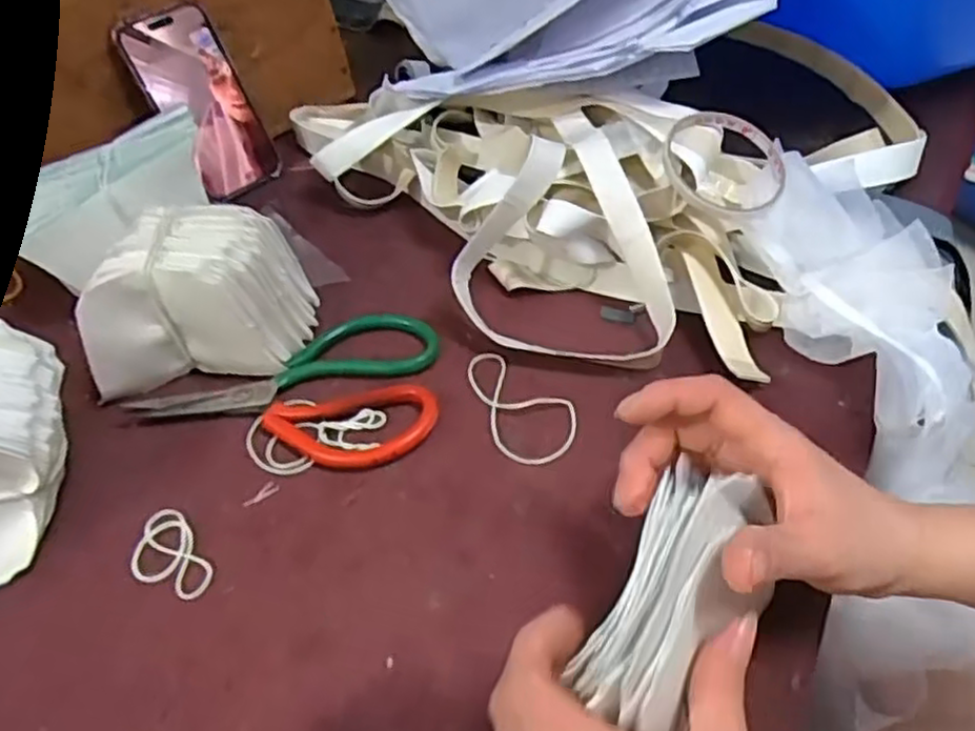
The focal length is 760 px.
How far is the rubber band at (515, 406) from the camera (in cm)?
46.5
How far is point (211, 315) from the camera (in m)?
0.45
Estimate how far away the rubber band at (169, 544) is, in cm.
39.9
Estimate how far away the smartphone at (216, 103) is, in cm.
60.5
